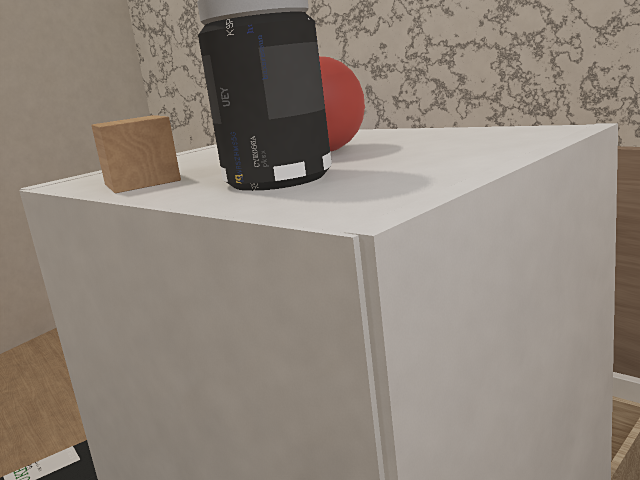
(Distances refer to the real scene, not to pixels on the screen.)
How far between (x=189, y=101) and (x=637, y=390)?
395.5cm

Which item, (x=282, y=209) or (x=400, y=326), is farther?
(x=282, y=209)

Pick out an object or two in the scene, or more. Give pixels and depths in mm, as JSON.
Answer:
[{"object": "jar", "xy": [264, 92], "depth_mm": 332}]

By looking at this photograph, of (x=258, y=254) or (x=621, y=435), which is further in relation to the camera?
(x=621, y=435)

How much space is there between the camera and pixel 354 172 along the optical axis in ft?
1.23

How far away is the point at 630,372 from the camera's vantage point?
0.87m

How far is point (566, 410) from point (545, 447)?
0.04m

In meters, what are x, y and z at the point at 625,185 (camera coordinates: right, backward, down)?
(0.410, -0.799, -0.073)

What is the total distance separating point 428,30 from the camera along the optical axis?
10.395 ft

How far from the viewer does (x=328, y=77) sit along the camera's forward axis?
426 mm

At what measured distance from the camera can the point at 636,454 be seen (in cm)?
67.4

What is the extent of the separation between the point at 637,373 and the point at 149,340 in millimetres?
746

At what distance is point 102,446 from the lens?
1.706 ft

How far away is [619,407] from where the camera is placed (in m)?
0.73

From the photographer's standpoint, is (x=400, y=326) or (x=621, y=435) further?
(x=621, y=435)

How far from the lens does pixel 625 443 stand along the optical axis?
65.7cm

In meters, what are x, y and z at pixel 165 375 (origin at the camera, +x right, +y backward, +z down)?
(-0.102, -0.393, 0.090)

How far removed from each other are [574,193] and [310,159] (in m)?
0.17
